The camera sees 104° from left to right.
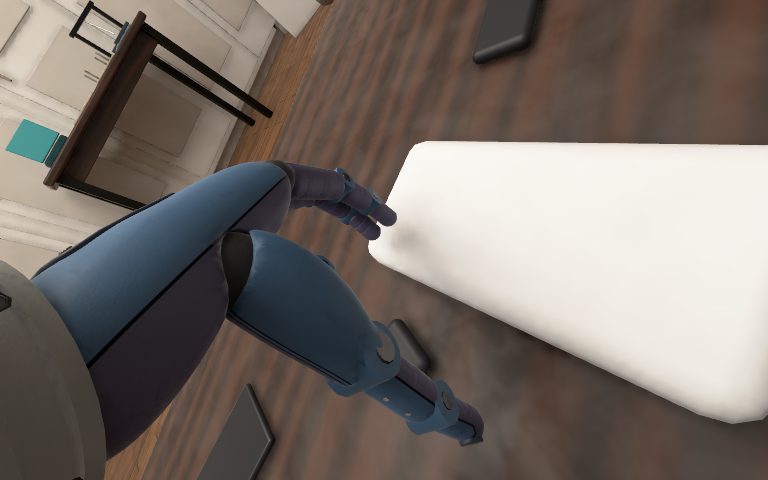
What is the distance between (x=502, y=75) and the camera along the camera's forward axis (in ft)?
0.907

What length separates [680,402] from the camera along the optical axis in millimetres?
124

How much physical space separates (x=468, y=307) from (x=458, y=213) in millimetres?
69

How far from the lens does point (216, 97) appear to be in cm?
213.1

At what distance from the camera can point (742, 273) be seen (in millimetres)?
117

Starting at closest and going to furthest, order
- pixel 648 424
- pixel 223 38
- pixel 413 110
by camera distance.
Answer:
1. pixel 648 424
2. pixel 413 110
3. pixel 223 38

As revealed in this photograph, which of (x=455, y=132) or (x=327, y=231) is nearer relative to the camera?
(x=455, y=132)

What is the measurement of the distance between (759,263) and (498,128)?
0.602 feet

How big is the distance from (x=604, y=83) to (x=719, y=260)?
0.150 m

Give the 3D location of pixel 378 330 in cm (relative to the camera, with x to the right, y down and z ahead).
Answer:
(-0.2, 3.2, 10.8)

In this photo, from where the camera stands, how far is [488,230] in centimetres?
19.3

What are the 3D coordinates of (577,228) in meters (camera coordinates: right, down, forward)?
(0.102, -0.006, 0.160)

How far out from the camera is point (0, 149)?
156.2 centimetres

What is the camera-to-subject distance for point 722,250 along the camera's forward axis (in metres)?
0.123

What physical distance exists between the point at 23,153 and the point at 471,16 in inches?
78.07

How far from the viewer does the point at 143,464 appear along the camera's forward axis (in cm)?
154.5

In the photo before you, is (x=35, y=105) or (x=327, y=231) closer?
(x=327, y=231)

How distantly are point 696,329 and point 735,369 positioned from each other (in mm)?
16

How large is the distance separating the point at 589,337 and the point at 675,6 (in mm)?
229

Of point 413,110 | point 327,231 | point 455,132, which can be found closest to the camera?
point 455,132

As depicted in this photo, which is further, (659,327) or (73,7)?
(73,7)

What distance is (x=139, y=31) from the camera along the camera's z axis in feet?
5.267

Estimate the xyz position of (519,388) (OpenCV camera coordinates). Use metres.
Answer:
(0.082, 0.090, 0.183)
